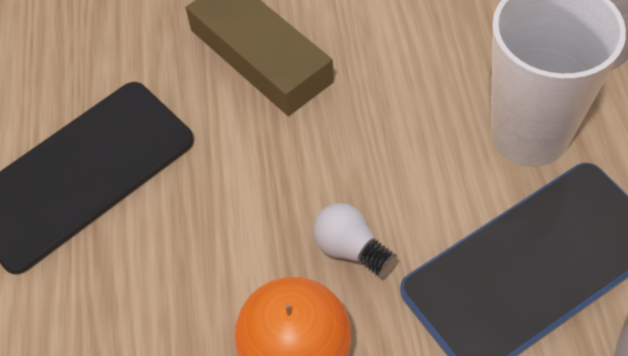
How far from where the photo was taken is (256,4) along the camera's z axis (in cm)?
62.5

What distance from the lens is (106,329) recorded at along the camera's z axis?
529 mm

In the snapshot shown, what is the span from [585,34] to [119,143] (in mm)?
298

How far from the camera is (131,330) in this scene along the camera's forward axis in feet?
1.73

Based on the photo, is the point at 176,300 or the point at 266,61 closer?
the point at 176,300

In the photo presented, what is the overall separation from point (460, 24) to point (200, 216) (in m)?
0.23

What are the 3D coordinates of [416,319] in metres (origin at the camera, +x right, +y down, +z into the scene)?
(0.059, 0.082, 0.523)

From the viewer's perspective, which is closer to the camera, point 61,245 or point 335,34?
point 61,245

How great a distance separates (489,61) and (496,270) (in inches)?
6.41

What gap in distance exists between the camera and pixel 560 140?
0.55 meters

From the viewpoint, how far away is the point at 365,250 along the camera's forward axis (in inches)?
20.64

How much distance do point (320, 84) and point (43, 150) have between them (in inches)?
7.33

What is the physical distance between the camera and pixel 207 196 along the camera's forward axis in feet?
1.88

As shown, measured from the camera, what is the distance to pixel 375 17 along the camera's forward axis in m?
0.65

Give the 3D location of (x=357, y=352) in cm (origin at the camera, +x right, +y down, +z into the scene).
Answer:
(2.5, 9.9, 51.4)

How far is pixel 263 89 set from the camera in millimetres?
608
